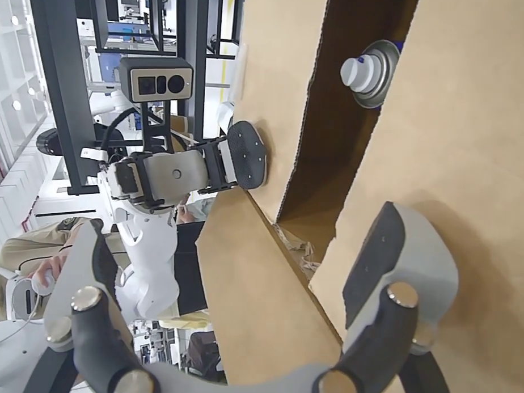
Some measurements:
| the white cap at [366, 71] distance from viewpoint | 16 cm. |
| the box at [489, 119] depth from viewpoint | 8 cm. |
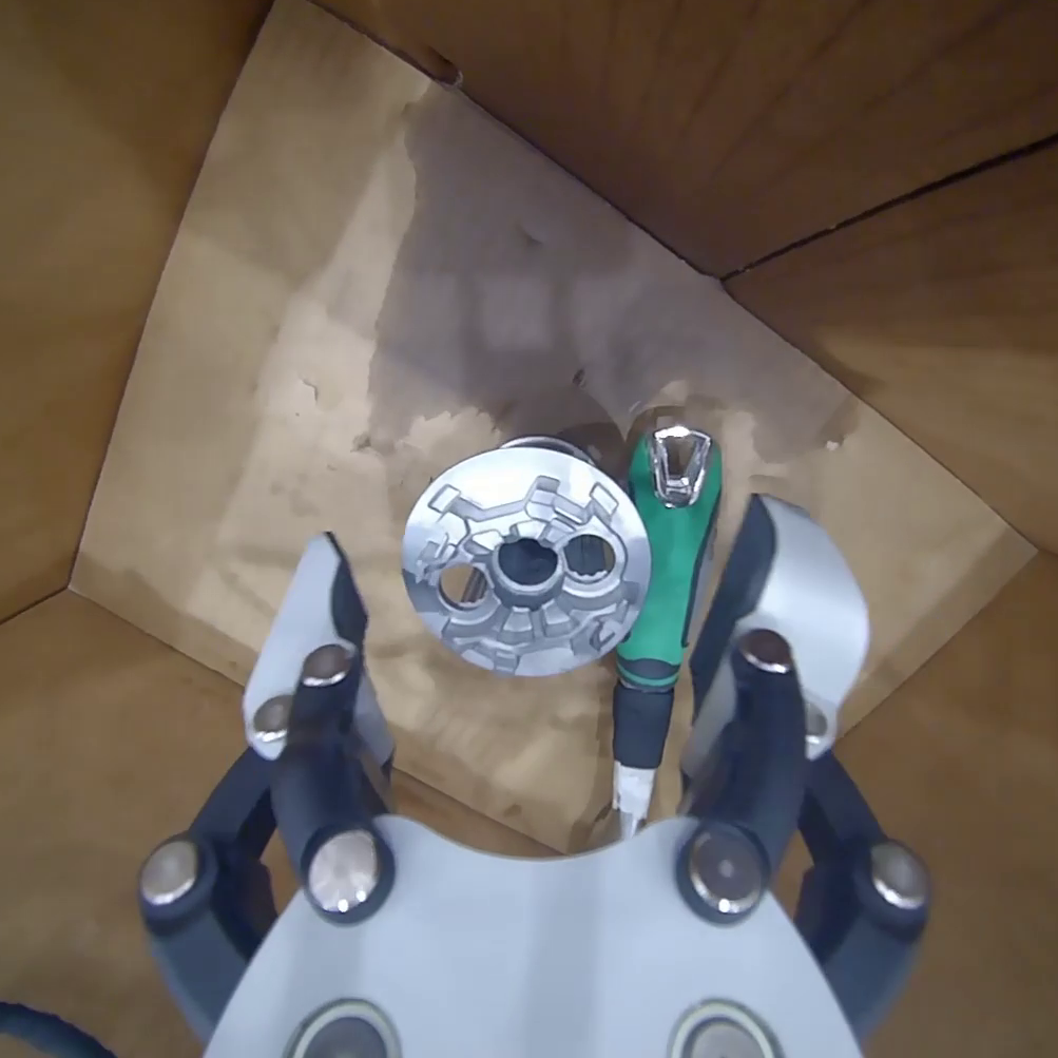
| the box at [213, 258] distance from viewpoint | 15 cm. |
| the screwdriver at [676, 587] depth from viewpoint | 15 cm. |
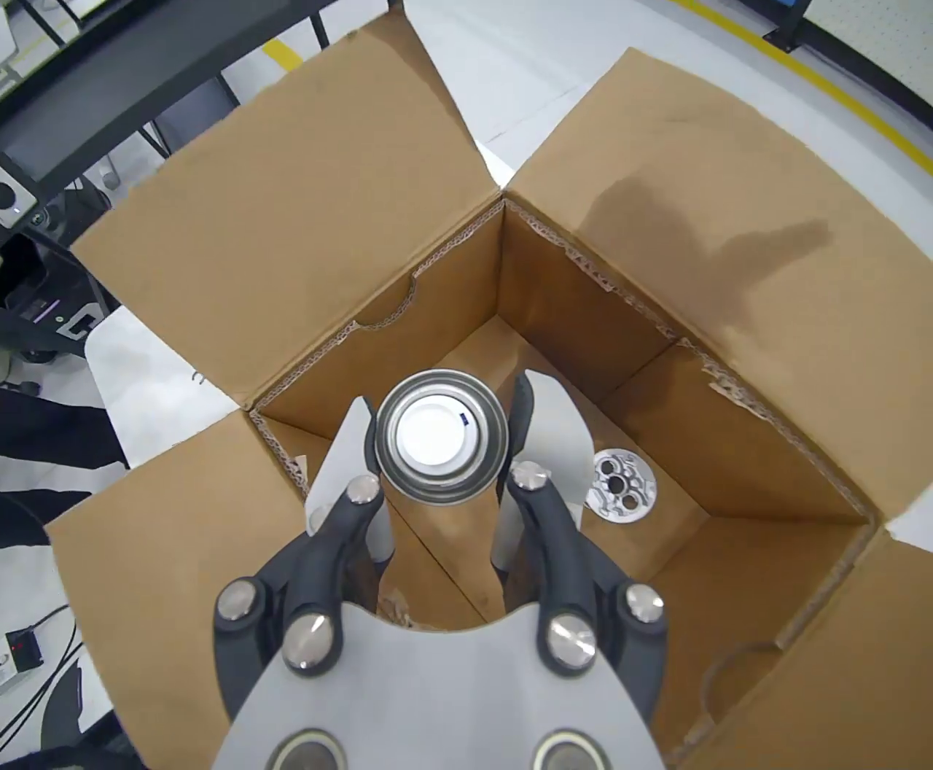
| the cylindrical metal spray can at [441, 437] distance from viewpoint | 10 cm. |
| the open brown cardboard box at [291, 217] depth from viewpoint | 20 cm. |
